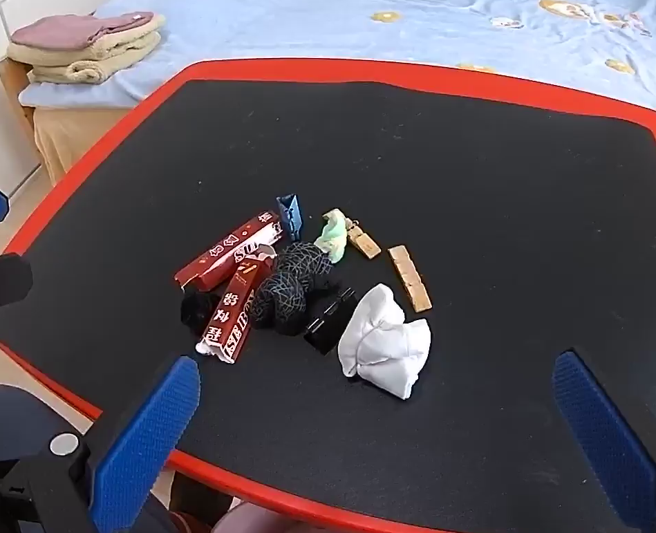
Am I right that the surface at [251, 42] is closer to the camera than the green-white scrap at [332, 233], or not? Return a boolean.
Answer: False
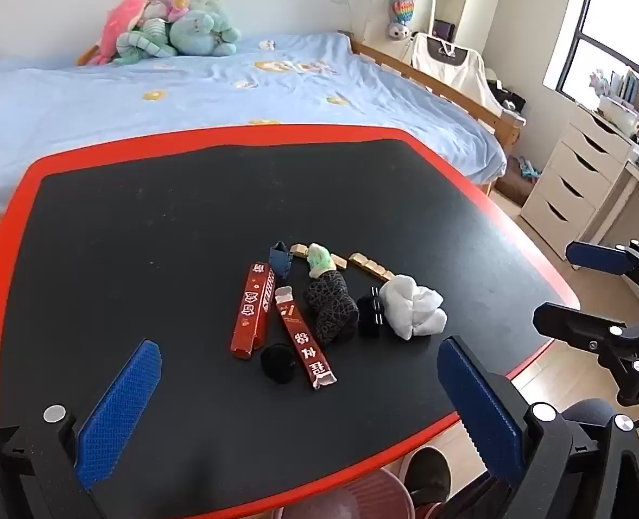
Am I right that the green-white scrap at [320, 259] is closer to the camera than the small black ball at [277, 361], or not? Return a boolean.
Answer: False
